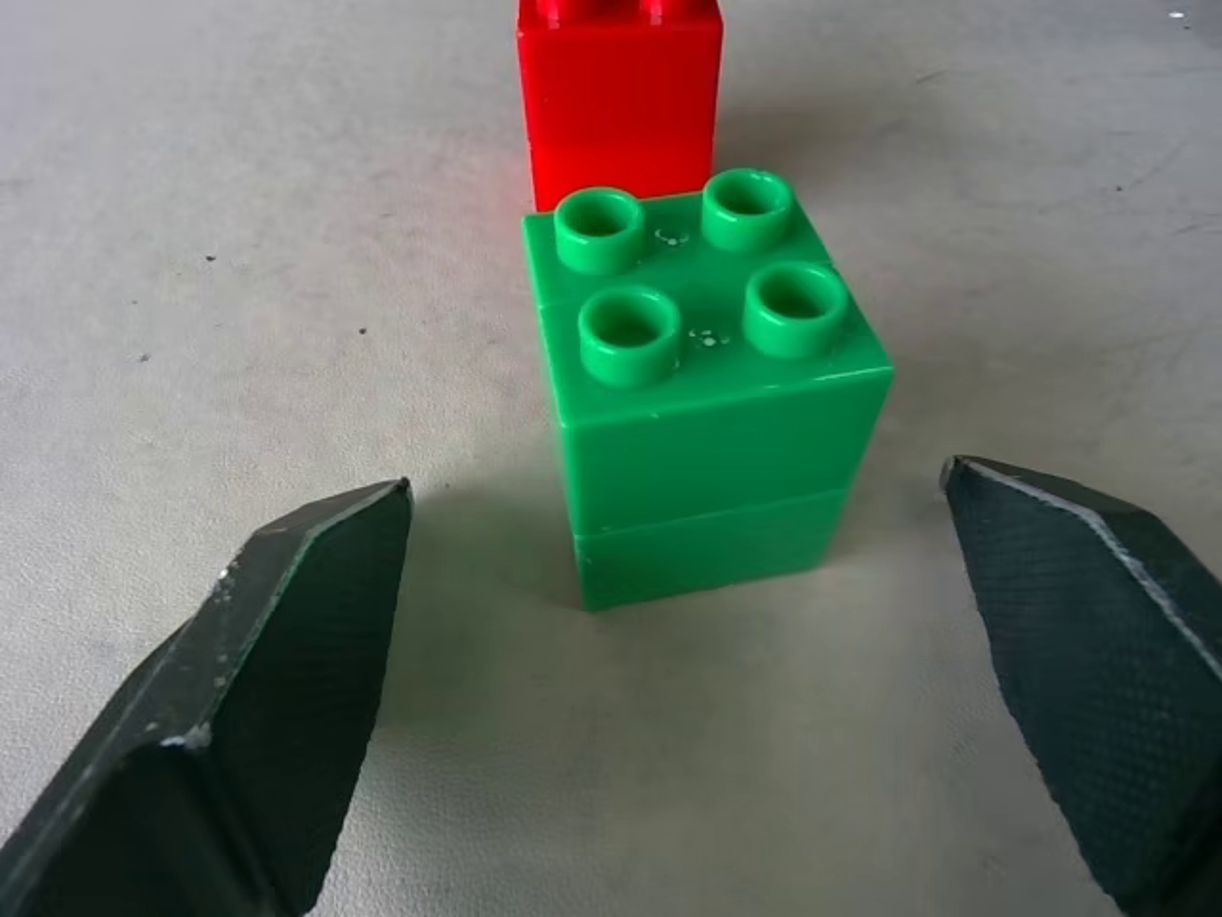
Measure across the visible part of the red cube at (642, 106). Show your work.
Actual span ≈ 3.0 cm
Edge pixels: (524, 106), (716, 106)
Apparent span = 716 − 524 = 192 px
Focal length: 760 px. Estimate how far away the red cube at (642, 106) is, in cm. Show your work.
Depth = focal length × actual span / apparent span = 760 × 3.0 / 192 = 11.9 cm
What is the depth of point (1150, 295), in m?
0.122
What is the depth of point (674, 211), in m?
0.086
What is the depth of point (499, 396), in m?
0.114
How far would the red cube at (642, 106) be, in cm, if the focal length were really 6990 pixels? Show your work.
Depth = focal length × actual span / apparent span = 6990 × 3.0 / 192 = 109.2 cm
